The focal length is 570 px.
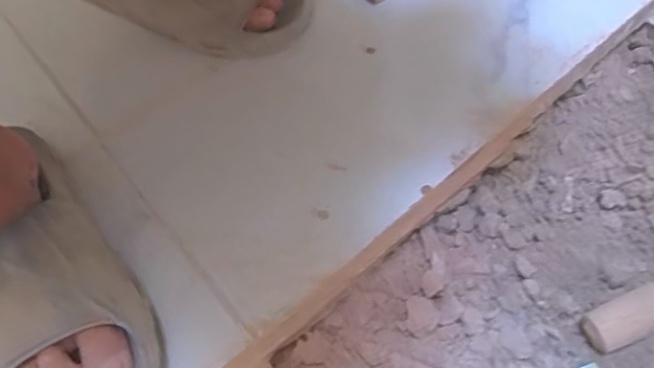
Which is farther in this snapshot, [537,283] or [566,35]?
[566,35]

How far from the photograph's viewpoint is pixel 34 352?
1.314 feet

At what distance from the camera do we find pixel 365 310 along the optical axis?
1.646 ft

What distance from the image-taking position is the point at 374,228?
46.8 centimetres

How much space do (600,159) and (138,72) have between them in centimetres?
47.2

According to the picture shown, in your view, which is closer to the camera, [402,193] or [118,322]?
[118,322]

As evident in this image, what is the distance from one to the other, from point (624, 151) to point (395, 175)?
23.2 cm

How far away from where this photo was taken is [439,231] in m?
0.517

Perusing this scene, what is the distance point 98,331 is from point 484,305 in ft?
0.993

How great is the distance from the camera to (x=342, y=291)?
0.494 meters

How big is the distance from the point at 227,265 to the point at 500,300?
230 mm

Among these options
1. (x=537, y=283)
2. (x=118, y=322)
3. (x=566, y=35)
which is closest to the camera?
(x=118, y=322)

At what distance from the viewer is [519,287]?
475mm

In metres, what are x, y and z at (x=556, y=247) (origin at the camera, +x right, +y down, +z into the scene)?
(0.202, 0.055, 0.490)

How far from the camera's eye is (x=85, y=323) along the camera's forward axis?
0.404 meters

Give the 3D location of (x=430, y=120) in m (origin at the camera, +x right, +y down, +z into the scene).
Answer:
(0.096, -0.059, 0.516)

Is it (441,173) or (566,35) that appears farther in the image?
(566,35)

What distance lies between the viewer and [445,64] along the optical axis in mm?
548

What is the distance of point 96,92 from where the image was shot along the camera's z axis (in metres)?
0.589

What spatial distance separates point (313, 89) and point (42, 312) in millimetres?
309

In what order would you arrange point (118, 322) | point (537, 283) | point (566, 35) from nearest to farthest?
1. point (118, 322)
2. point (537, 283)
3. point (566, 35)

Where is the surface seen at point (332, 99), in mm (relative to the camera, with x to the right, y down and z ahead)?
(7, -85, 561)

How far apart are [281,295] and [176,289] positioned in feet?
0.284
